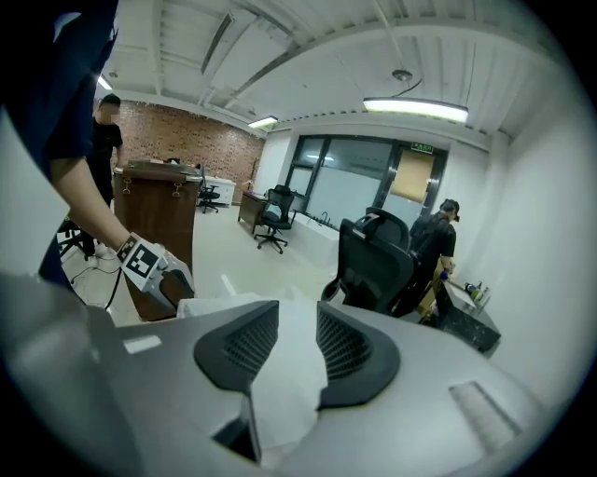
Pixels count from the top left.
The difference in camera distance, point (247, 265) minus point (323, 343), is 178 cm.
Point (235, 247) lies at roughly 221 cm from the camera.
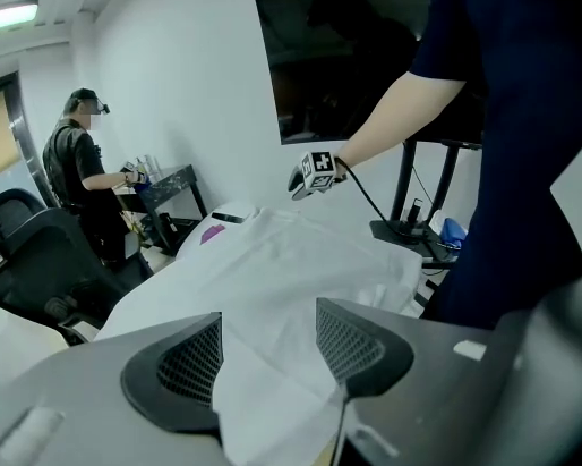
The difference in camera distance, point (191, 185) minus point (290, 86), is 82 cm.
Point (182, 70) lies at roughly 69 cm from the camera.
